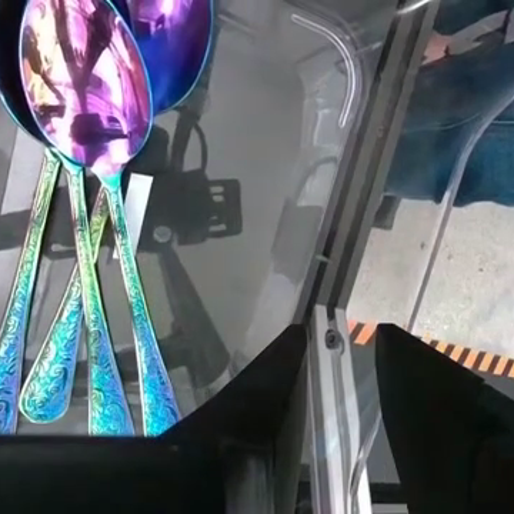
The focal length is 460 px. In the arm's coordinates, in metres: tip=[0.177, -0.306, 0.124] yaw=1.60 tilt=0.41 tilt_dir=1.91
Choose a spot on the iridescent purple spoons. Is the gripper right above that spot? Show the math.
Iridescent purple spoons: at (90, 107)
Going straight down, the gripper lands at: (217, 246)
Error right in the image ≈ -0.050 m
Error up in the image ≈ 0.061 m
Image right, in the arm's axes = (cos(yaw), sin(yaw)) = (cos(1.60), sin(1.60)) = (-0.029, 1.000)
Image up, in the arm's axes = (-sin(yaw), cos(yaw)) = (-1.000, -0.029)
Move = error right · image right + error up · image up = -0.050 · (-0.029, 1.000) + 0.061 · (-1.000, -0.029) = (-0.060, -0.052) m
Goal = tip + move = (0.177, -0.306) + (-0.060, -0.052) = (0.117, -0.358) m
Length of the move = √((-0.060)² + (-0.052)²) = 0.079 m
Lined up (within 0.02 m)? 0.079 ≥ 0.02, so no
